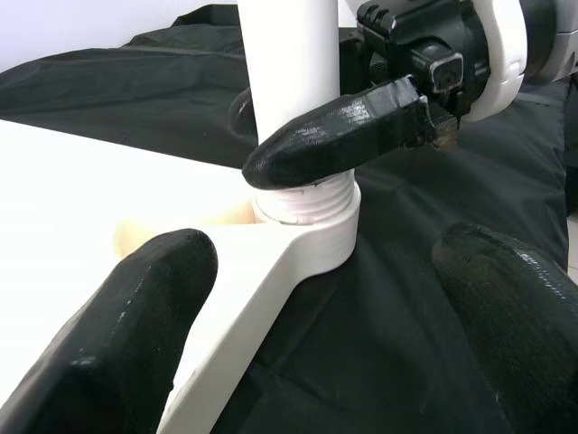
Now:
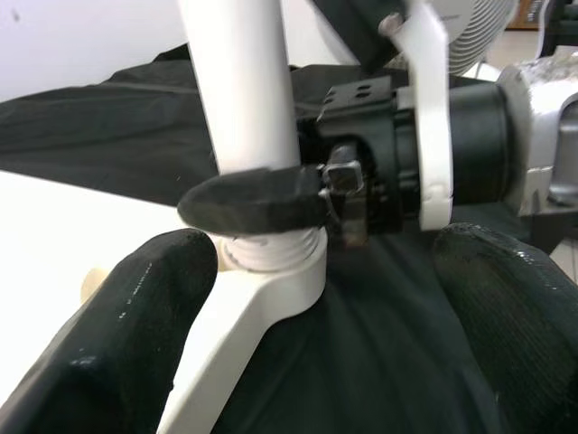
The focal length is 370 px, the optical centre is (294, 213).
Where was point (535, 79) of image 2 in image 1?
out of view
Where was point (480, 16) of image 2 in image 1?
out of view
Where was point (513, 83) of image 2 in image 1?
out of view
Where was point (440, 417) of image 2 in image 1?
[476, 367]
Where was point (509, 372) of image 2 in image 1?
on the gripper
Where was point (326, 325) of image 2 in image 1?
[357, 278]
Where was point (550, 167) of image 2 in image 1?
out of view
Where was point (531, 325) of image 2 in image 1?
on the gripper
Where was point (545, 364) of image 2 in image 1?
on the gripper
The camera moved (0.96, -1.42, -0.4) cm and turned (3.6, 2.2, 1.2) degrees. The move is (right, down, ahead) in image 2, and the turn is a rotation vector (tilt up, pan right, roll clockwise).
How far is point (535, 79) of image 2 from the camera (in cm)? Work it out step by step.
Match in image 1: out of view, so can't triangulate
Depth ≈ 11.9 cm
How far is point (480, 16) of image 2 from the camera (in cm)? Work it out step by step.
Match in image 1: out of view, so can't triangulate
Depth ≈ 49.8 cm
